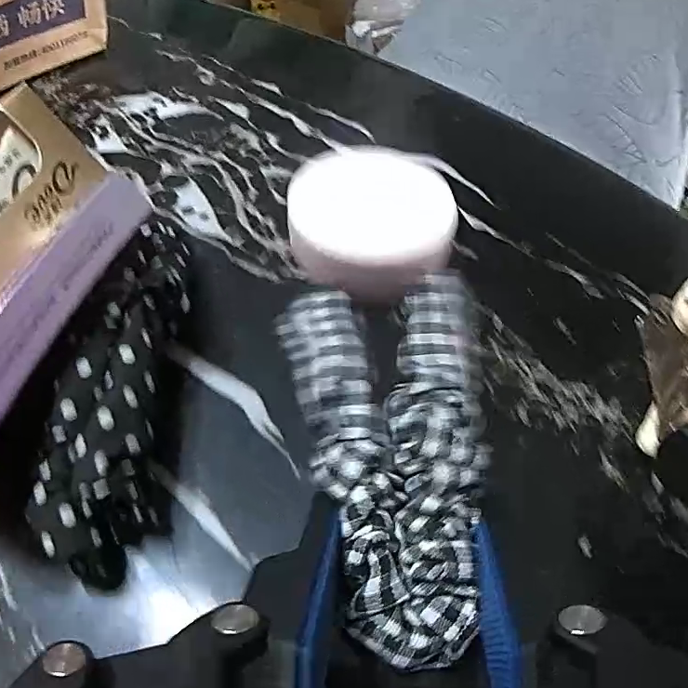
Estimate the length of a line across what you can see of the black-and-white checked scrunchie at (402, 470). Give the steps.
Physical size ≈ 3.5 cm
Edges: (319, 488), (486, 463)
Apparent size = √((486 - 319)² + (488 - 463)²) = 169 px
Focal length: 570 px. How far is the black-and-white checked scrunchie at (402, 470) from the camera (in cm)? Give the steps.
Depth = focal length × physical size / apparent size = 570 × 3.5 / 169 = 11.8 cm
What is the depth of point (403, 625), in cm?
10.0
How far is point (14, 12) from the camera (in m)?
0.196
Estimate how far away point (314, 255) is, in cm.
15.1
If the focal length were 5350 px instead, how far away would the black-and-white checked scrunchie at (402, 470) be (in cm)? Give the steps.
Depth = focal length × physical size / apparent size = 5350 × 3.5 / 169 = 110.8 cm
